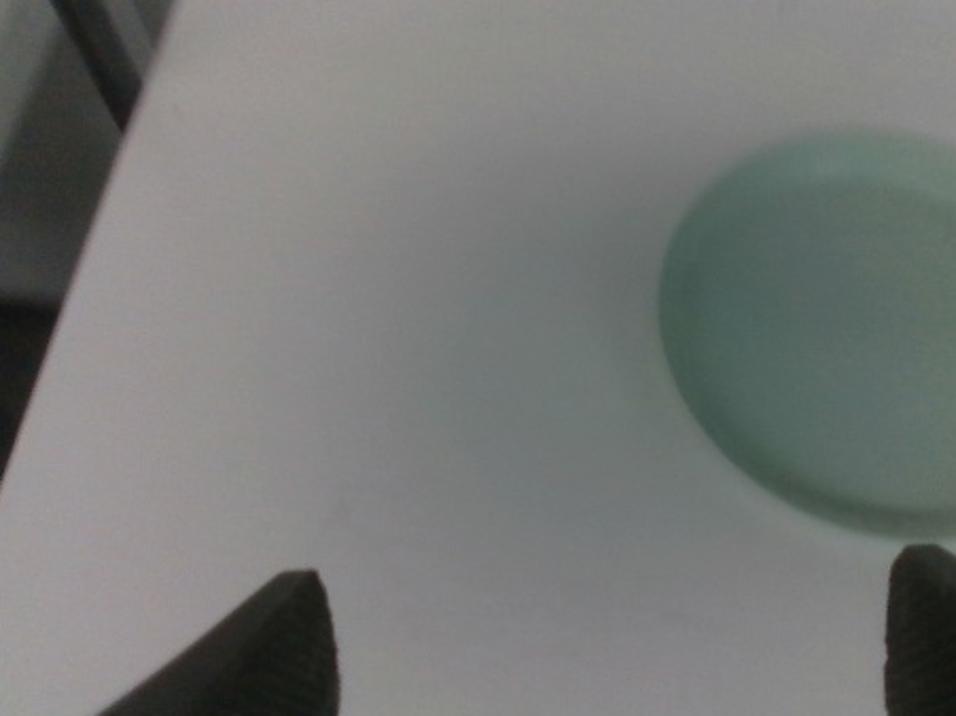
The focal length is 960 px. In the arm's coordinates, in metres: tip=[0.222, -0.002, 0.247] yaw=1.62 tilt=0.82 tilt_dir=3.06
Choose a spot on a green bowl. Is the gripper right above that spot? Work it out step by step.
Green bowl: at (887, 329)
Spot straight below the gripper: below the image
Error right in the image ≈ 0.149 m
Error up in the image ≈ 0.165 m
Image right, in the arm's axes = (cos(yaw), sin(yaw)) = (cos(1.62), sin(1.62)) = (-0.049, 0.999)
Image up, in the arm's axes = (-sin(yaw), cos(yaw)) = (-0.999, -0.049)
Move = error right * image right + error up * image up = 0.149 * (-0.049, 0.999) + 0.165 * (-0.999, -0.049) = (-0.172, 0.141) m
New position = tip + move = (0.222, -0.002) + (-0.172, 0.141) = (0.050, 0.139) m
Length of the move = sqrt((-0.172)^2 + 0.141^2) = 0.222 m
Lined up (within 0.02 m)? 0.222 >= 0.02, so no
